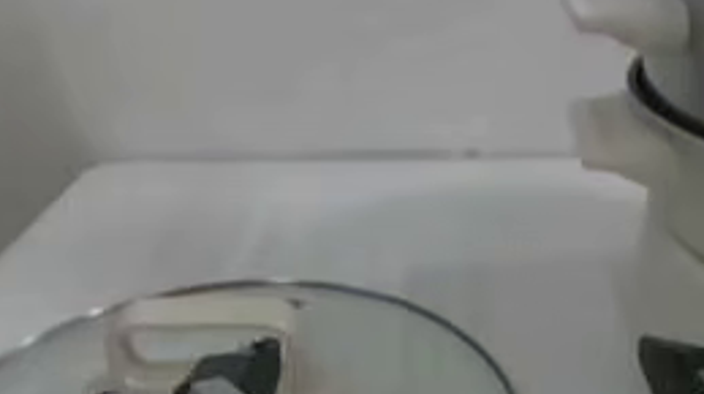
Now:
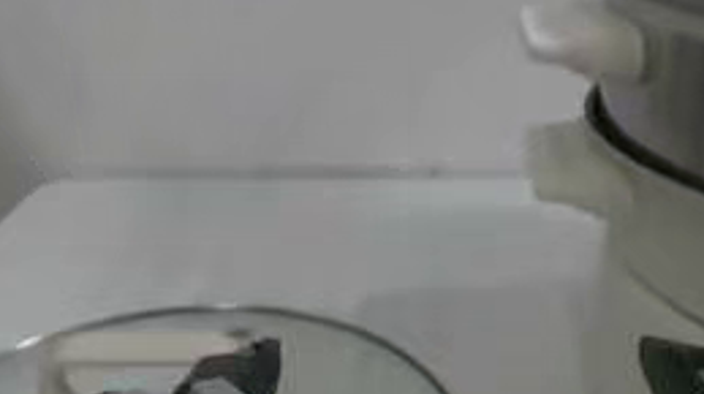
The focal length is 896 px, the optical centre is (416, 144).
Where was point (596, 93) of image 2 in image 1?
[639, 66]
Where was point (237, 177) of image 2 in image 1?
[280, 159]
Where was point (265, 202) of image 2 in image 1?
[308, 182]
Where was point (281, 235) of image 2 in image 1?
[325, 213]
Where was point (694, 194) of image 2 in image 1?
out of view
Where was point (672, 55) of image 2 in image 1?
out of view
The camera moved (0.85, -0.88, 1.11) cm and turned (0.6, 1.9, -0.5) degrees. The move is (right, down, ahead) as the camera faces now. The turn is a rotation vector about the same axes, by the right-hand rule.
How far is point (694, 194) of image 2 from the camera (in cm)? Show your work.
Match in image 1: out of view, so can't triangulate
Depth ≈ 32.2 cm
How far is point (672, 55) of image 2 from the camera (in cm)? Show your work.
Match in image 1: out of view, so can't triangulate
Depth ≈ 32.7 cm
